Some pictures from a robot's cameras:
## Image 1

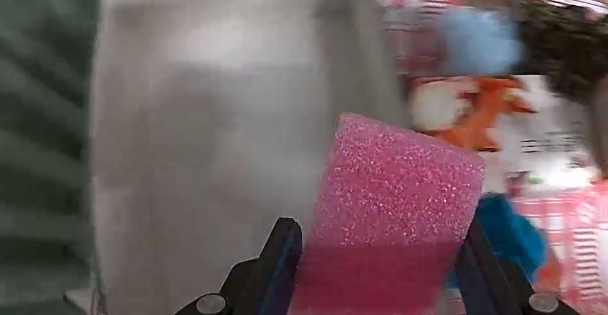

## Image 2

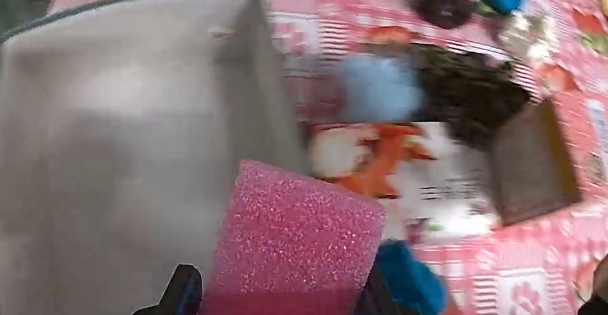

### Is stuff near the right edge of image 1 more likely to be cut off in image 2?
no

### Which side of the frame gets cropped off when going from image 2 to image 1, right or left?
right

